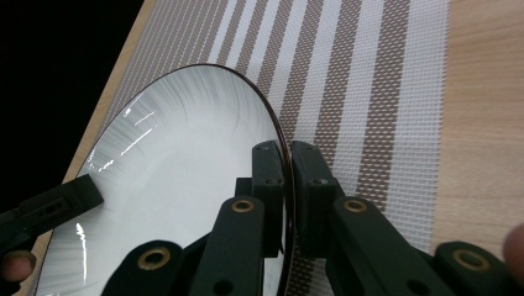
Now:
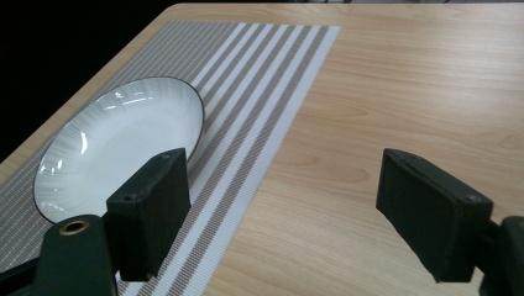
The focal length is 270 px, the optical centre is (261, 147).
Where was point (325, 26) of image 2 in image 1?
out of view
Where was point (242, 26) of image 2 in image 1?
out of view
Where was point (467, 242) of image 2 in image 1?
on the gripper
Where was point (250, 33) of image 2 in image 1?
out of view
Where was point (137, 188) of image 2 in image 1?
on the gripper
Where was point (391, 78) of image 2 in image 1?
out of view
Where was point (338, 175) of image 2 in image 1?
out of view
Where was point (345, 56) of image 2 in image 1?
out of view
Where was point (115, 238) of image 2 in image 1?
on the gripper
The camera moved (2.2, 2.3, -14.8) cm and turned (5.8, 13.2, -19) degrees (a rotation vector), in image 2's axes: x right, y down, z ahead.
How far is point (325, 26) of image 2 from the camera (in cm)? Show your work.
Match in image 1: out of view, so can't triangulate
Estimated depth ~ 34.0 cm
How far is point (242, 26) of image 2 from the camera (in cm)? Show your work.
Match in image 1: out of view, so can't triangulate
Estimated depth ~ 38.9 cm
